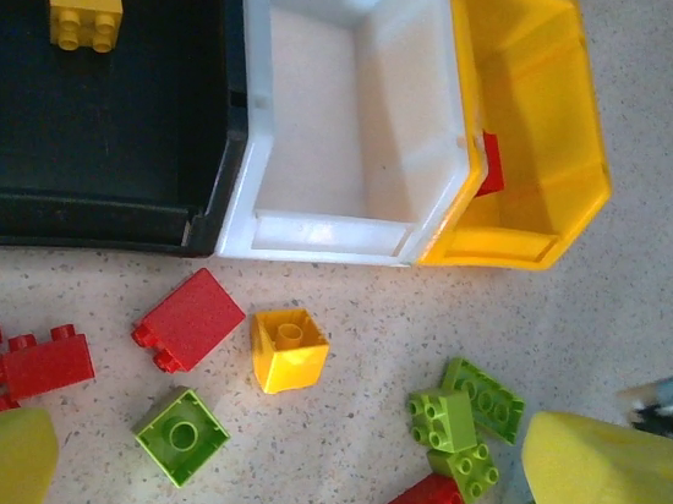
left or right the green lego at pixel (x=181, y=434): Left
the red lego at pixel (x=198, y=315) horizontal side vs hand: Left
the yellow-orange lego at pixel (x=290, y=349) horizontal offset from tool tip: 0.1 cm right
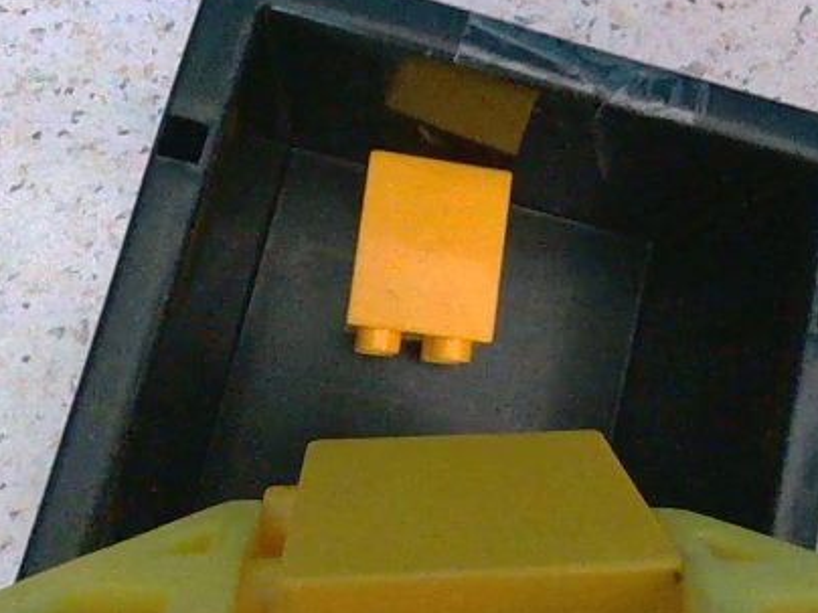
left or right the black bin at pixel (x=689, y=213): Right
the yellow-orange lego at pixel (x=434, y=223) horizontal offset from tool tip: 0.6 cm left
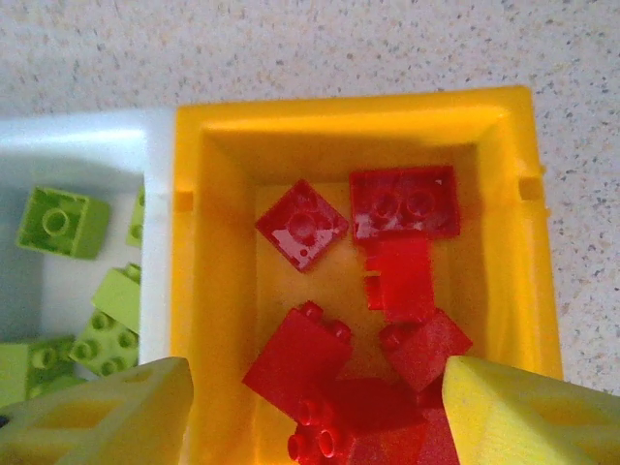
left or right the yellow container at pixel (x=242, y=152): Left
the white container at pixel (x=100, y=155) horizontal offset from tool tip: 8.7 cm left
